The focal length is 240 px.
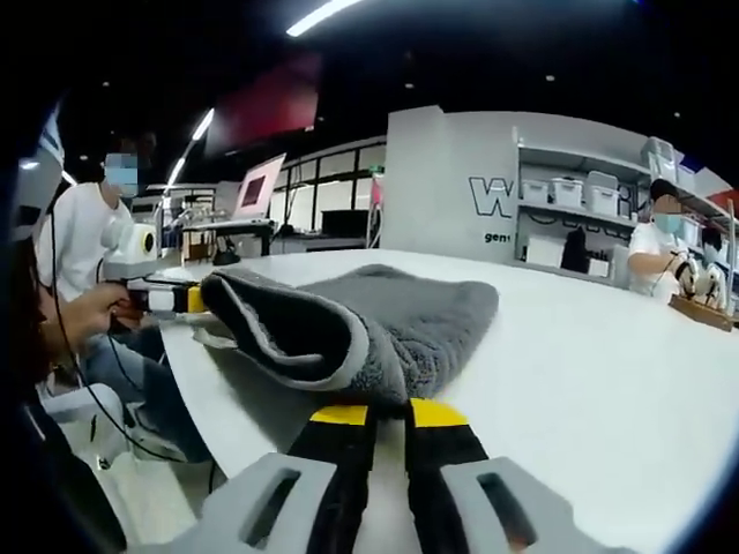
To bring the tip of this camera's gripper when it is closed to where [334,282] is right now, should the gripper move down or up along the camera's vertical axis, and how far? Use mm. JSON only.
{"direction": "up", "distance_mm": 65}

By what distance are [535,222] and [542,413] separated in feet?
9.169

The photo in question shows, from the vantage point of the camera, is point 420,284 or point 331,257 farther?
point 331,257

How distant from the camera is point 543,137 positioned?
6.455 feet

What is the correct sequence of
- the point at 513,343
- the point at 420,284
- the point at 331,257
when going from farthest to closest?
the point at 331,257
the point at 420,284
the point at 513,343

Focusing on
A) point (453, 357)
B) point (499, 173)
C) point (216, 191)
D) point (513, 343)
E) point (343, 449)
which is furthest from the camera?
point (216, 191)

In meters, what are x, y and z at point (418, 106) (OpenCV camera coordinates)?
(0.491, -2.424, 2.564)

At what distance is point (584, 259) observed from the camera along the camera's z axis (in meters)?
1.771

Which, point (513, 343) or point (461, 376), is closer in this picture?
point (461, 376)

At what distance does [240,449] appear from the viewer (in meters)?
0.088

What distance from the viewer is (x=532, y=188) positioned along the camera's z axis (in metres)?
1.853

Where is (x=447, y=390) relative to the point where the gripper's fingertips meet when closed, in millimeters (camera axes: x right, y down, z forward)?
(35, 17, 29)

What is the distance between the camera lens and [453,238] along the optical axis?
2.784 meters

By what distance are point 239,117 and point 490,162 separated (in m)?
2.670

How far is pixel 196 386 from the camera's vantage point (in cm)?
12.5

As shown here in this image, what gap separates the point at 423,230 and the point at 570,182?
1.788 meters

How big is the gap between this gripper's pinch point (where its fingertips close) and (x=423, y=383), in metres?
0.012

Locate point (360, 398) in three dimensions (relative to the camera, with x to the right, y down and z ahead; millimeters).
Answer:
(-9, 48, 99)

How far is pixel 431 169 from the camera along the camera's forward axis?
2.652 m

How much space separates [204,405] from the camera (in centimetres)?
11.0

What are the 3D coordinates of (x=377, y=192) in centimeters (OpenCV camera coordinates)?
(-5.8, -121.0, 289.8)

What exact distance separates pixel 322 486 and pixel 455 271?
0.720 m

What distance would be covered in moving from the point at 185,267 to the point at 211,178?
576.8cm

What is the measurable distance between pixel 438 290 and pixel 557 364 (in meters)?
0.198

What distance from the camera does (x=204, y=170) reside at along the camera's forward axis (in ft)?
13.196

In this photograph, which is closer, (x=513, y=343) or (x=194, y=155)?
(x=513, y=343)

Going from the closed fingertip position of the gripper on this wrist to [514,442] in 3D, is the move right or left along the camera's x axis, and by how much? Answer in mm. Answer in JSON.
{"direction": "right", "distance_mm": 63}
